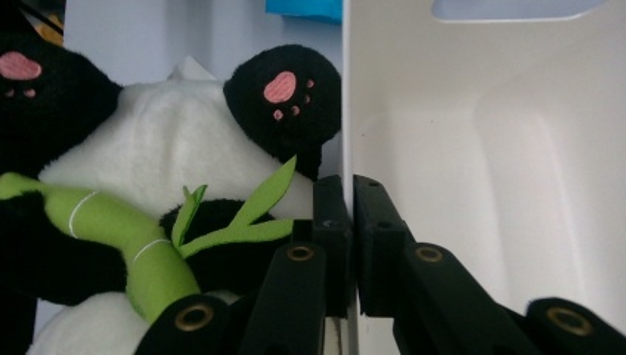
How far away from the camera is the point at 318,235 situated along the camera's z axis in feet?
0.250

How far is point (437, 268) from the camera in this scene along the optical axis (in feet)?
0.213

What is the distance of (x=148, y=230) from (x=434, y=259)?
0.098m

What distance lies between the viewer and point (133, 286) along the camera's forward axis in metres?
0.106

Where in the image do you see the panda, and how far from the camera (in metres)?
[183,148], 0.134 metres

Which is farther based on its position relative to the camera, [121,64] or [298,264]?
[121,64]

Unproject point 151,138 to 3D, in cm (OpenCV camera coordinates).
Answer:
(-6.7, -1.6, 13.3)

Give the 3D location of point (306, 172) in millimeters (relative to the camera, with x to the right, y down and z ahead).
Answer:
(-3, -3, 168)

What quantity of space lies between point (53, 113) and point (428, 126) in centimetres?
22.2

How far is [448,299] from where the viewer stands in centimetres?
5.6

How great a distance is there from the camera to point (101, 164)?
0.438 feet

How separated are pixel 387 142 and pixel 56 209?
0.652 feet

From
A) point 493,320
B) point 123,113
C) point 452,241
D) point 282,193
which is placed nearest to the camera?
point 493,320

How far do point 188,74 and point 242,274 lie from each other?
0.639 feet

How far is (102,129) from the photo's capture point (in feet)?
0.457

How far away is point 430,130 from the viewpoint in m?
0.241

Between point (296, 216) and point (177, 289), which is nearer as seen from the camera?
point (177, 289)

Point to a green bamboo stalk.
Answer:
(133,237)

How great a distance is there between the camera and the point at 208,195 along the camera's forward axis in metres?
0.132
